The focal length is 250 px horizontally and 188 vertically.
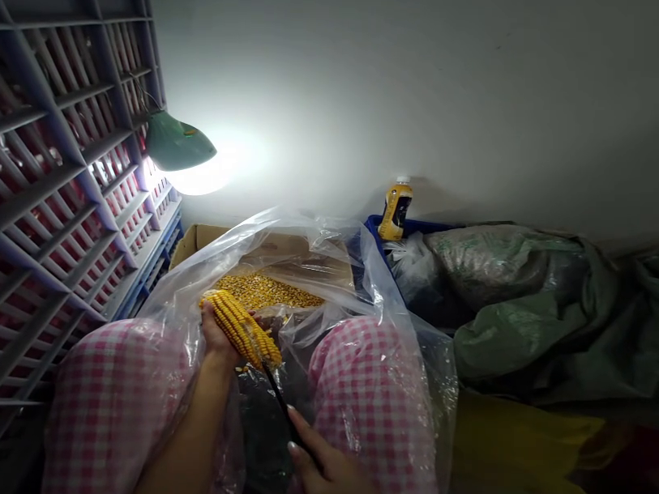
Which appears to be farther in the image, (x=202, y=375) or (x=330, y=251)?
(x=330, y=251)

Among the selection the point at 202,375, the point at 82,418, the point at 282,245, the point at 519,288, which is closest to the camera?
the point at 82,418

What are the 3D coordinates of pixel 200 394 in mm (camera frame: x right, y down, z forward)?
(-158, 238, 294)

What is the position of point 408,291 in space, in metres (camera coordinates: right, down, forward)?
(0.188, 0.143, 0.651)

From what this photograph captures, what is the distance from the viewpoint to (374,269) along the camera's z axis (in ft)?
1.514

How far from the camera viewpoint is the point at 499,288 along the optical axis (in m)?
0.597

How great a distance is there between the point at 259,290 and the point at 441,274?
51.3 cm

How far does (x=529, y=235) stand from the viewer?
64.5 cm

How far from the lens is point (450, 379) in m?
0.317

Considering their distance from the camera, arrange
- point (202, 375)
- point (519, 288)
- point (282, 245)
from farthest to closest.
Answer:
point (282, 245) > point (519, 288) > point (202, 375)

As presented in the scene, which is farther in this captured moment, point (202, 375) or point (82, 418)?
point (202, 375)

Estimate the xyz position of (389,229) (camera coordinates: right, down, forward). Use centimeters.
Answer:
(15.4, -6.1, 70.0)

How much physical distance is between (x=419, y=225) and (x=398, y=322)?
58.2 centimetres

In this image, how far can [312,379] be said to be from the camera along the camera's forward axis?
1.285 feet

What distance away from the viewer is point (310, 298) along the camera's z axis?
81.8 cm

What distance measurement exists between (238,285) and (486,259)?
660mm

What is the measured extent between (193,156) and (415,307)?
72.2 cm

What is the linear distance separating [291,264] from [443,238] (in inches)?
17.47

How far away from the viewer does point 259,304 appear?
2.410ft

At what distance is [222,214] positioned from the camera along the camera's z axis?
0.718m

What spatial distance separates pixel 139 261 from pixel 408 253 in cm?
60.5

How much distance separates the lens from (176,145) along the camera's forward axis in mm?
332
